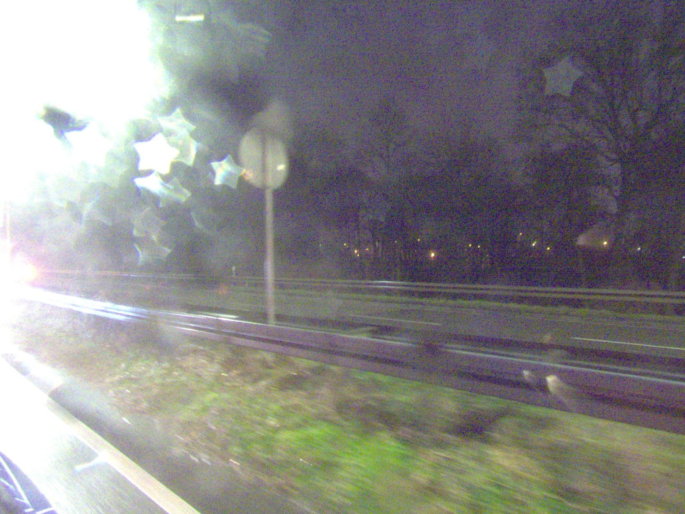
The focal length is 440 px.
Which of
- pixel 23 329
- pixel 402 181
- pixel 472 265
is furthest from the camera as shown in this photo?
pixel 402 181

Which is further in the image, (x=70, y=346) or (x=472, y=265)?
(x=472, y=265)

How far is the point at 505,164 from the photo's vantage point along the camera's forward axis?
30.1 meters

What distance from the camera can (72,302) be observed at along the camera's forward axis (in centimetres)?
964

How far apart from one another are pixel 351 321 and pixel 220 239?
74.1ft

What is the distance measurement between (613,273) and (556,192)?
6.42 m

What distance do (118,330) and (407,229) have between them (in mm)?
50458

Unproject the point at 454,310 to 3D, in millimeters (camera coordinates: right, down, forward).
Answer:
(3665, 1711, 14177)

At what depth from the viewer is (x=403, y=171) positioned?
5998cm

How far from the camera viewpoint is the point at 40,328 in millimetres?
9749

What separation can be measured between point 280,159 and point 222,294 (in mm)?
18631

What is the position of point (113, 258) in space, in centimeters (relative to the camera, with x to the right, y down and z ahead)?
(-2501, 17, 4885)

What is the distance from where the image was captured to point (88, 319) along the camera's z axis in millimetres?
9501

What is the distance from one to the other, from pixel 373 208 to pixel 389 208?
7.81ft

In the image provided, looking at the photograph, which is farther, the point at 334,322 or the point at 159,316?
the point at 334,322

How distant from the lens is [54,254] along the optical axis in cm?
6590

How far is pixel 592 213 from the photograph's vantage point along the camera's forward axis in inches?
959

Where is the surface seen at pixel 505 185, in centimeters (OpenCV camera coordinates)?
(1152, -489, 3047)

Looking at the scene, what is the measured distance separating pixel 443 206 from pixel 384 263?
12.4 metres

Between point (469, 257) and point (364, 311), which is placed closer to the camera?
point (364, 311)

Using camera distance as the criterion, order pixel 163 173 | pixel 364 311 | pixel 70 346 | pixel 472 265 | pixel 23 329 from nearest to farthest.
pixel 70 346 → pixel 23 329 → pixel 364 311 → pixel 472 265 → pixel 163 173

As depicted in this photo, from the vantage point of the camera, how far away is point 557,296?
12.6 m

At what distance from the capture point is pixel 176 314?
6240mm
